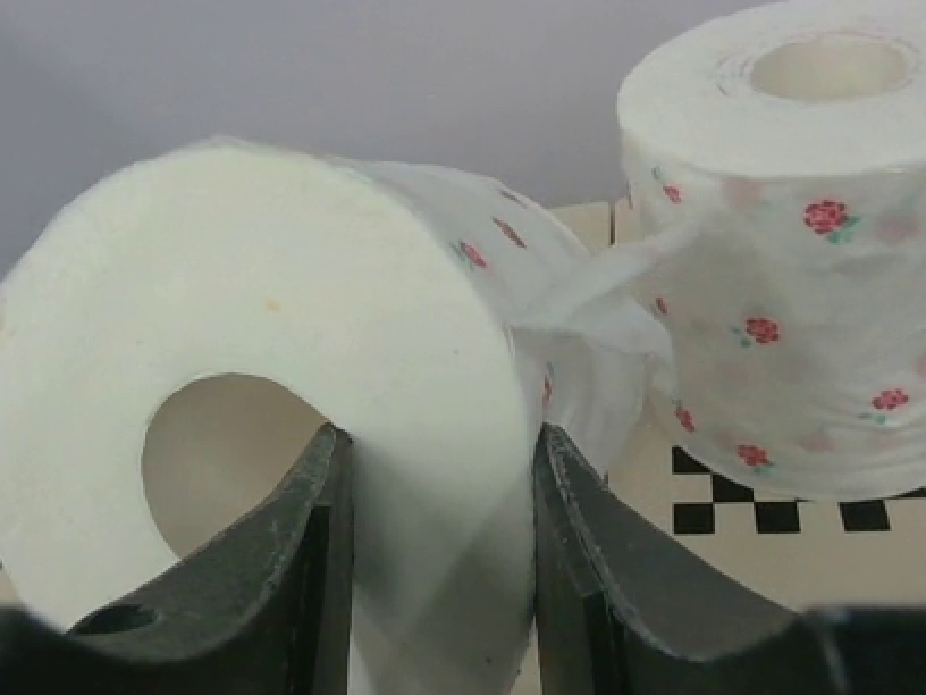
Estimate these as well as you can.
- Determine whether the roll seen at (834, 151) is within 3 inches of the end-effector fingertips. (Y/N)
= N
